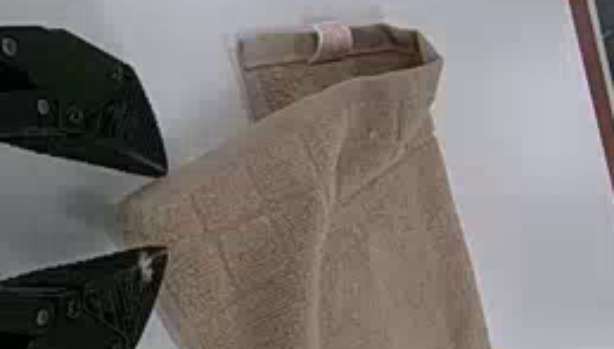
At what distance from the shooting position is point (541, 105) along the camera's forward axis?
47.8 centimetres

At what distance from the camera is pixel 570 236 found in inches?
19.48

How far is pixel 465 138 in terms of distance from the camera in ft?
1.328

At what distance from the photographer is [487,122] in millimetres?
424

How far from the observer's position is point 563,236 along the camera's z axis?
0.486 meters

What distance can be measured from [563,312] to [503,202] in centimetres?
14.4

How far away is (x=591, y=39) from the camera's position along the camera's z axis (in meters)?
2.706

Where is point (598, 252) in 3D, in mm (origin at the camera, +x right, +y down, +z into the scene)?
(317, 85, 531)

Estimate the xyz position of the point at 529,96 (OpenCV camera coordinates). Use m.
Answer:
(0.207, -0.072, 0.468)

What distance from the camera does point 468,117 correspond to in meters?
0.408

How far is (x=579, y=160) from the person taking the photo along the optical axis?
1.700ft

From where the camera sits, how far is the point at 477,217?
16.00 inches

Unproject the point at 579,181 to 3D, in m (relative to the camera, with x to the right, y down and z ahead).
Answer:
(0.284, 0.007, 0.516)
